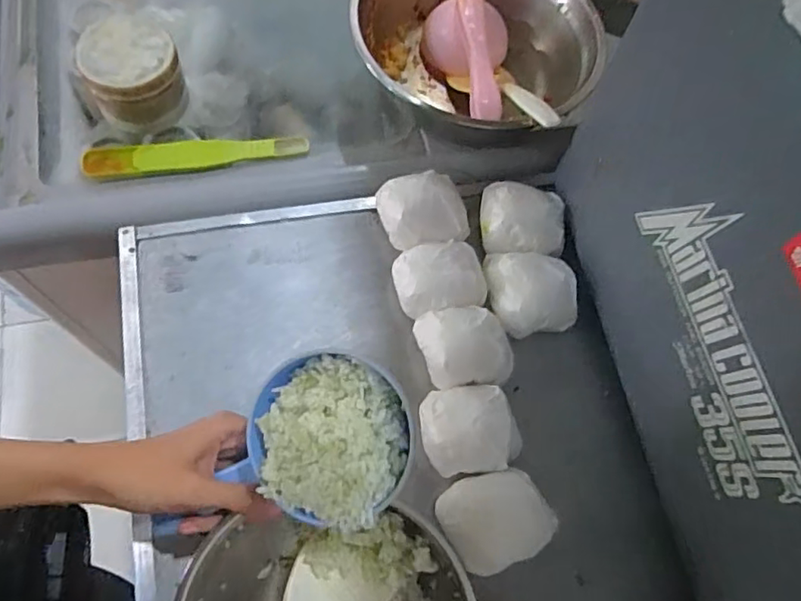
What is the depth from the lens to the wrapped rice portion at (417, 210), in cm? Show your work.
Edges: (379, 220), (463, 201)
Physical span parallel to the image plane: about 8.1 cm
Span in pixels = sqrt((463 - 379)^2 + (220 - 201)^2) = 86 px
Focal length: about 590 px
Distance from the camera = focal length * physical span / span in pixels = 590 * 8.1 / 86 = 55.6 cm
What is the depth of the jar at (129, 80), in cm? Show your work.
Edges: (132, 14), (132, 132)
Physical span parallel to the image plane: about 11.4 cm
Span in pixels = 132 - 14 = 118 px
Distance from the camera = focal length * physical span / span in pixels = 590 * 11.4 / 118 = 57.0 cm
